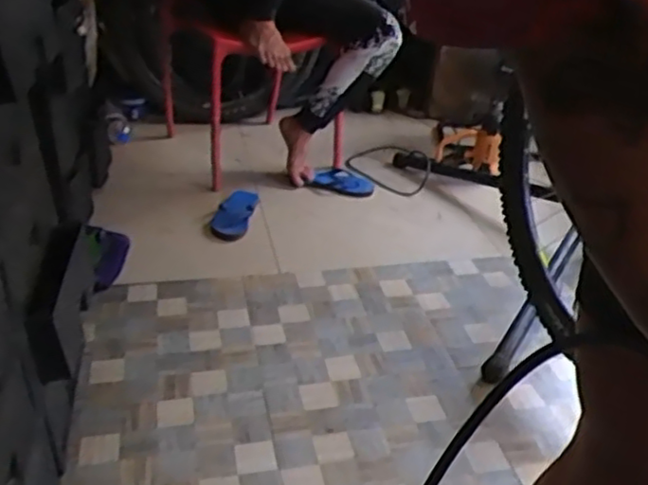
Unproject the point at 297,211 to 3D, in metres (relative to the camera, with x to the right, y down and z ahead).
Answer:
(-0.081, -0.092, 2.012)

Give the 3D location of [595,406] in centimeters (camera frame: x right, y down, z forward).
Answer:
(20.5, 12.4, 50.7)

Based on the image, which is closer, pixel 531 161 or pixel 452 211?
pixel 531 161

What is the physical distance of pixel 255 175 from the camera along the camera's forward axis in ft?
7.238

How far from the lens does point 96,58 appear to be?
2.226 m

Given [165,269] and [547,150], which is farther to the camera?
[165,269]

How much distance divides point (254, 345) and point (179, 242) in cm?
37.8

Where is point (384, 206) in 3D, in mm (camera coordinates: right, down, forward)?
(186, -110, 2075)

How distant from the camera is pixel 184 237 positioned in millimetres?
1679

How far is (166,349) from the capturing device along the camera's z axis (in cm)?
138.3

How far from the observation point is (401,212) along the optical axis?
6.767ft

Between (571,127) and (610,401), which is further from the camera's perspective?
(610,401)

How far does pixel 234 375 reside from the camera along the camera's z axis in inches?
52.89

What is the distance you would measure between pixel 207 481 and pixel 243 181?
1199 millimetres

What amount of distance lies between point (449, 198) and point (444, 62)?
76.2 cm

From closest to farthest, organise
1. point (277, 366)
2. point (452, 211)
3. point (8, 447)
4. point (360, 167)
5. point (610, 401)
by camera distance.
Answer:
point (610, 401) < point (8, 447) < point (277, 366) < point (452, 211) < point (360, 167)

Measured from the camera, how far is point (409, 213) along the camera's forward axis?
2057 millimetres

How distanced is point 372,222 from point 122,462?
1.077 m

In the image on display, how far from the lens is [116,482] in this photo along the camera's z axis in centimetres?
107.1

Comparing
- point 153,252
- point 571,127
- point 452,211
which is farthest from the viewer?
point 452,211

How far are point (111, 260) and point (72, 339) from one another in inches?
13.71

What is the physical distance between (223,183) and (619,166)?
1.847 metres

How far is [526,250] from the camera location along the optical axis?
144.8 cm
